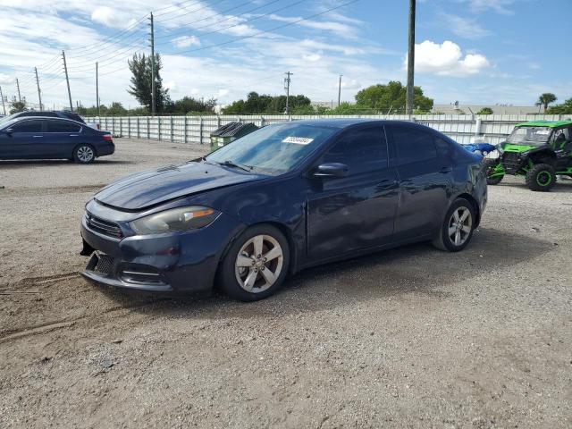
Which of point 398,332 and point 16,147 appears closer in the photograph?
point 398,332

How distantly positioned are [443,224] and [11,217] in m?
6.02

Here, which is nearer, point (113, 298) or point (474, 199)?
point (113, 298)

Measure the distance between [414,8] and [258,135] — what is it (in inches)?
656

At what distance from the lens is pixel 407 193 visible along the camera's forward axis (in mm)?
4949

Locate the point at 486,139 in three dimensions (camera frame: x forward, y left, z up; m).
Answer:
(15.83, -6.66, 2.48)

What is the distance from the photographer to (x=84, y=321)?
11.6 ft

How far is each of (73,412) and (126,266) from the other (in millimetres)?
1291

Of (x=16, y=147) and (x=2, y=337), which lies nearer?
(x=2, y=337)

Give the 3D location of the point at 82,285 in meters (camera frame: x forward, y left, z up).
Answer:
(4.22, 1.80, -0.63)

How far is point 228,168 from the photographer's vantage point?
452 centimetres

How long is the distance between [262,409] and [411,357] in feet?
3.71

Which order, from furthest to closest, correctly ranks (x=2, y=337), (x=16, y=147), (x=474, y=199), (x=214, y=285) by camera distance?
(x=16, y=147)
(x=474, y=199)
(x=214, y=285)
(x=2, y=337)

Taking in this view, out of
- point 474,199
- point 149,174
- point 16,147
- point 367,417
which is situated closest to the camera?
point 367,417

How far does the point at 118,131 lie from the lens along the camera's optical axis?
149 feet

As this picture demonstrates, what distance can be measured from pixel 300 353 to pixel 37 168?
1340cm

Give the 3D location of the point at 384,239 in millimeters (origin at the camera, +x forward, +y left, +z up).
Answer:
(4859, -1007, -260)

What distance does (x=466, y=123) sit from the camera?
1631cm

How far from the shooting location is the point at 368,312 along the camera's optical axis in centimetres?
383

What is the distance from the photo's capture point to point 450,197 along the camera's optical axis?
5.37 meters

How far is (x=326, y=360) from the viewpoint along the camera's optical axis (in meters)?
3.06

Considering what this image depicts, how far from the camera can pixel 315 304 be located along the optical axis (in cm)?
395

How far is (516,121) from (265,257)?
13.8 metres
